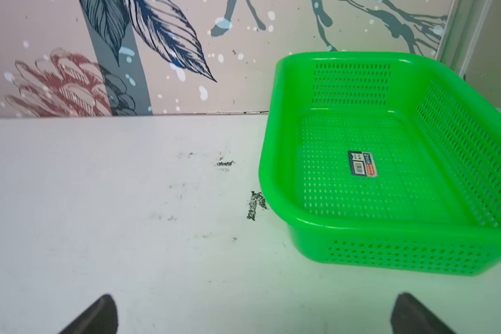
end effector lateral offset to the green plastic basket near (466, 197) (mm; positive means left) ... -249
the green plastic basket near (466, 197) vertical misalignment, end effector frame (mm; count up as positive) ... -108
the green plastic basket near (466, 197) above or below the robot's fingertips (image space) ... above
